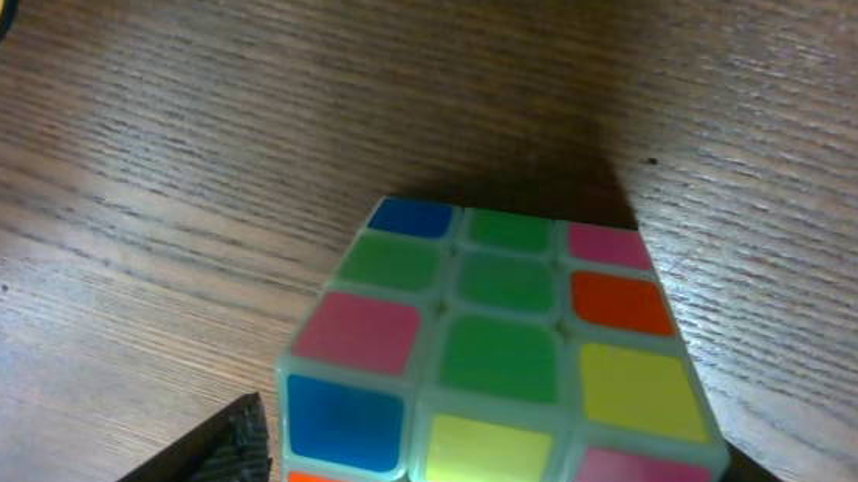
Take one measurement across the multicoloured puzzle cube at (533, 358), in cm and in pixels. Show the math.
Actual size: about 5.6 cm
Endpoints: (281, 358), (688, 358)
Apparent size = 688 - 281 = 407 px
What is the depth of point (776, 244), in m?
0.102
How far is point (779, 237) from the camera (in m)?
0.101
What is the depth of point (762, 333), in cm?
11.2
